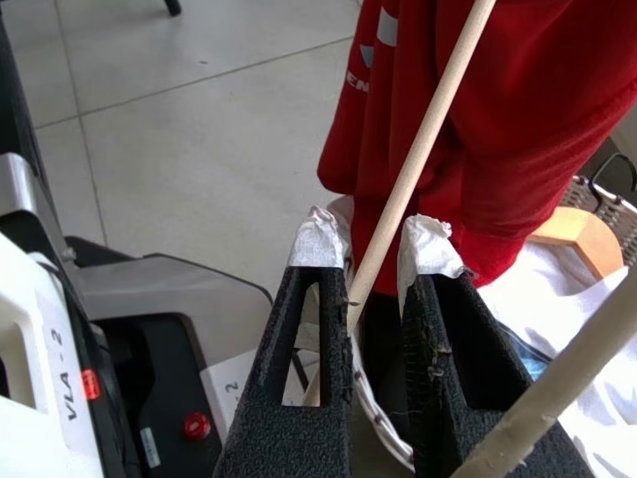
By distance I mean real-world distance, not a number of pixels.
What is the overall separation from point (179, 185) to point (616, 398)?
793 mm

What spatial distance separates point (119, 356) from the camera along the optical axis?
655 mm

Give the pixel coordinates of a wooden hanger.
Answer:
[579,240]

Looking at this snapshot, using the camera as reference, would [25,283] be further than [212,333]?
No

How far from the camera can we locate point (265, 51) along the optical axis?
3.900 ft

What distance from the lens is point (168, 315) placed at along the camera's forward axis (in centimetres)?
64.7

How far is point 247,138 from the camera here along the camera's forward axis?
1.085 meters

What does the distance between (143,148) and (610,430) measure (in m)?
0.911

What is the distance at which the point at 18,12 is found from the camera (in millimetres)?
1296

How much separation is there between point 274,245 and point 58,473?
27.30 inches

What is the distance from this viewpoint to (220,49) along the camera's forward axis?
3.933ft

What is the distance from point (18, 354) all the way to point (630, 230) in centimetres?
58.5

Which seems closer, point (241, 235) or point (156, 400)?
point (156, 400)

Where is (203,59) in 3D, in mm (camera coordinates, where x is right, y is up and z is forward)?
(-238, 373, 1188)

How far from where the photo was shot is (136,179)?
3.472ft

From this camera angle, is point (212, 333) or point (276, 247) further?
point (276, 247)

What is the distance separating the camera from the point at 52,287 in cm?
38.9

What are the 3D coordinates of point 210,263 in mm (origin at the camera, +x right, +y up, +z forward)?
(-182, -41, 967)
